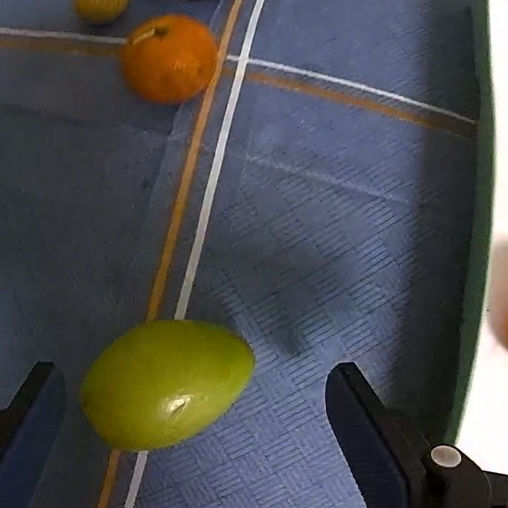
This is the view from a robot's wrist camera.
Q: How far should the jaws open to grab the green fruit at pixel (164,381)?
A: Approximately 1.9 inches.
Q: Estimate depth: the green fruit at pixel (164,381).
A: Close to 4.5 inches.
